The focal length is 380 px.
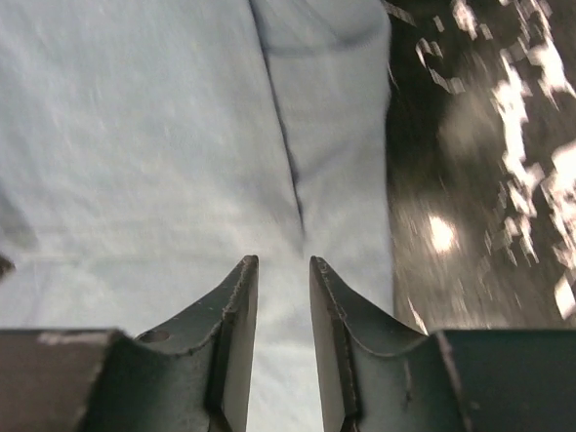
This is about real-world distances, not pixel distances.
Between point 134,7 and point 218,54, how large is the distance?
46mm

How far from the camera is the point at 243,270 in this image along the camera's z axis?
128 millimetres

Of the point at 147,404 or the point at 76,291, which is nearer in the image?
the point at 147,404

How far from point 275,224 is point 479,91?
4.44 inches

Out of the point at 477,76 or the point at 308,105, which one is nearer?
the point at 477,76

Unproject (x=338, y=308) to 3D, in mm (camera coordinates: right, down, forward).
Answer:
(12, 23, 94)

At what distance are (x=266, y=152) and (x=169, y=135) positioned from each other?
0.176ft

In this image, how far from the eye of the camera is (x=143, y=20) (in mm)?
179

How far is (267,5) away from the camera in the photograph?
0.16m

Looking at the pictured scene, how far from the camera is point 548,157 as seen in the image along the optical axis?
0.515 ft

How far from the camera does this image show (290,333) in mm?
233

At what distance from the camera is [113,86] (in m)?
0.20

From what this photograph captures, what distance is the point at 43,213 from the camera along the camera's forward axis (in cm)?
24.8

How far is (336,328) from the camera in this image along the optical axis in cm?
8.2

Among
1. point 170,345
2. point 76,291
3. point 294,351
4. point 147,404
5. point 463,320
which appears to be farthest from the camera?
point 76,291

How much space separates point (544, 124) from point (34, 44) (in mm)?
247

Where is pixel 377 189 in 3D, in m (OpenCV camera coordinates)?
(0.043, -0.013, 0.182)

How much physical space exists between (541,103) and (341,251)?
10.9 centimetres

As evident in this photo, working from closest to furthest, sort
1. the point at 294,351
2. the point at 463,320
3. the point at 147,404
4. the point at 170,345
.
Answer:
the point at 147,404
the point at 170,345
the point at 463,320
the point at 294,351

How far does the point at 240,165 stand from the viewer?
196 mm

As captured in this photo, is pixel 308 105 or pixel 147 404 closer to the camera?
pixel 147 404

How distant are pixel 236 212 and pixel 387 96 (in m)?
0.10

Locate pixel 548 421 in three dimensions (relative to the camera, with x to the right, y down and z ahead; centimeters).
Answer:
(2.0, 1.6, 3.0)
